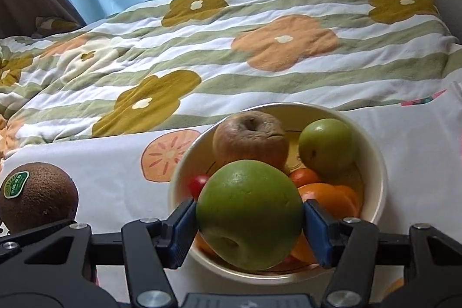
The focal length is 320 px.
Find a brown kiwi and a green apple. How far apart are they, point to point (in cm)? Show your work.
Brown kiwi: pixel (39, 198), depth ≈ 13.8 cm
Green apple: pixel (248, 211), depth ≈ 12.0 cm
Gap in the image plane ≈ 10.7 cm
Depth gap = 13.8 - 12.0 = 1.8 cm
Straight-line distance = sqrt(gap in the image plane^2 + depth gap^2) = sqrt(10.7^2 + 1.8^2) = 10.9 cm
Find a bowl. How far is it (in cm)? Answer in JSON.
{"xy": [369, 170], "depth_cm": 28.5}
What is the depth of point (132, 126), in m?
0.731
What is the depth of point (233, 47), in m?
0.890
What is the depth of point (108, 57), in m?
1.041
